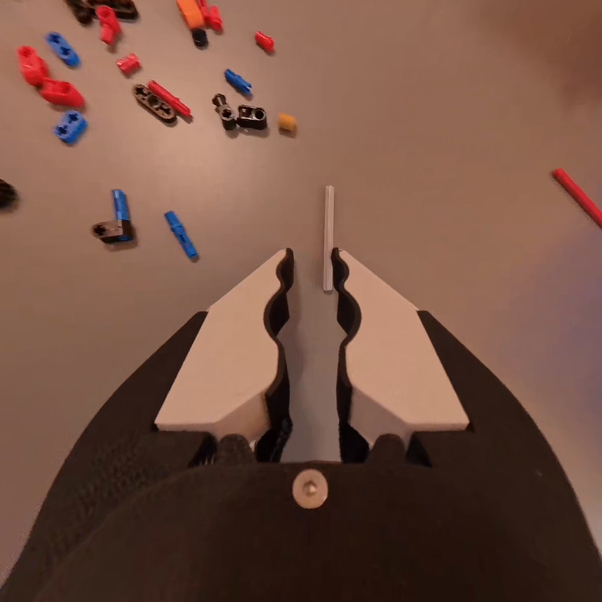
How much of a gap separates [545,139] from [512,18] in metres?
0.083

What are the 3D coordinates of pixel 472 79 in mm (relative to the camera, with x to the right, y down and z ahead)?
(107, -137, 170)

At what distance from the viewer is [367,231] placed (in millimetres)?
161

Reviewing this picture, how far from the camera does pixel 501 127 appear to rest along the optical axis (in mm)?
170

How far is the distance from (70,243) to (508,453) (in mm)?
182

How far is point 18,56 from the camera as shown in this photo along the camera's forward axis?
137mm

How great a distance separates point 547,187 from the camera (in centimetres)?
17.2

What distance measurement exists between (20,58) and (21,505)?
199 mm

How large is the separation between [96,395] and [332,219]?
140 millimetres

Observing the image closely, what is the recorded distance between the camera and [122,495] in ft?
0.183

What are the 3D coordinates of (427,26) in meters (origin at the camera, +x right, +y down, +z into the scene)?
(0.079, -0.169, 0.168)

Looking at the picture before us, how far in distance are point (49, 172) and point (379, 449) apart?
0.184 metres

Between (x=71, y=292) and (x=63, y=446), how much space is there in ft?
0.224

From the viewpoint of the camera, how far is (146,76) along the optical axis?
0.497 feet

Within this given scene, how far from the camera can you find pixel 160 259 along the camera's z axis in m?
0.150

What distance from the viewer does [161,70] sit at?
152 mm

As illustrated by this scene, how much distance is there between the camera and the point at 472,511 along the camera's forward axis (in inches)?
1.90

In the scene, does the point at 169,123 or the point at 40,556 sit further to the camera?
the point at 169,123

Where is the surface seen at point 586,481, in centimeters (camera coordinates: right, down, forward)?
(16.1, 9.9, 16.8)

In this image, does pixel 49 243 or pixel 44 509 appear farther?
pixel 49 243
